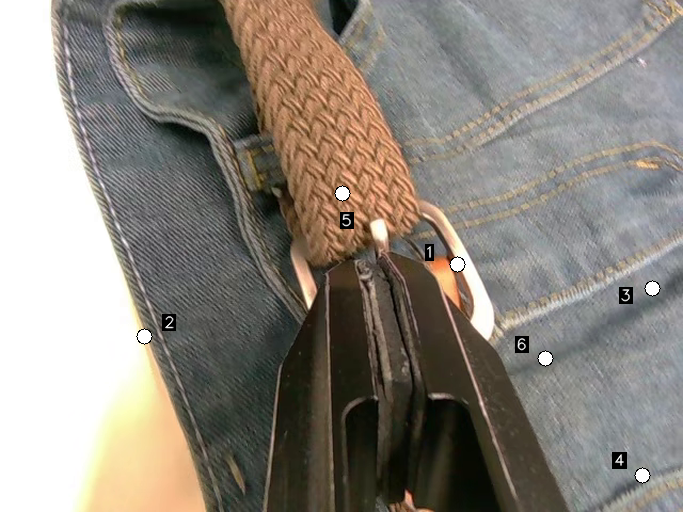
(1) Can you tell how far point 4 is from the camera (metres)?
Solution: 0.120
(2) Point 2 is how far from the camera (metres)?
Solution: 0.117
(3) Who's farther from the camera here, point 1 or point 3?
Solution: point 3
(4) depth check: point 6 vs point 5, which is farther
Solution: point 6
